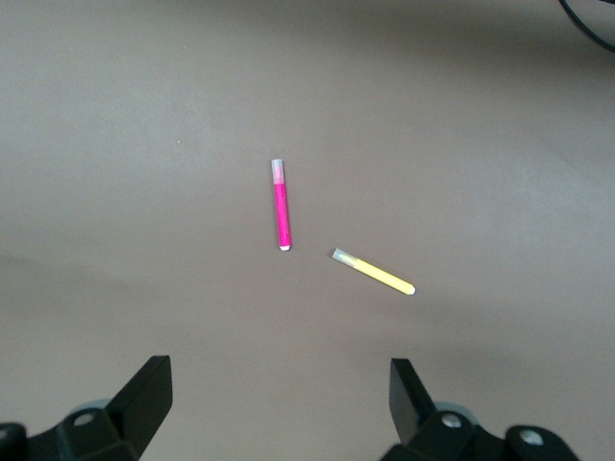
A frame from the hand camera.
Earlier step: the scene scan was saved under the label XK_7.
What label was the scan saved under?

The scan was saved under the label XK_7.

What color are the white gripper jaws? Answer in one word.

Black

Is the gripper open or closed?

The gripper is open.

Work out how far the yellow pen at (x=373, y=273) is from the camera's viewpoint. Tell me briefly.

Its depth is about 21.7 inches.

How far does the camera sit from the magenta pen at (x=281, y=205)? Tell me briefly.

That's 21.4 inches.

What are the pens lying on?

The pens are lying on a plain greyish surface.

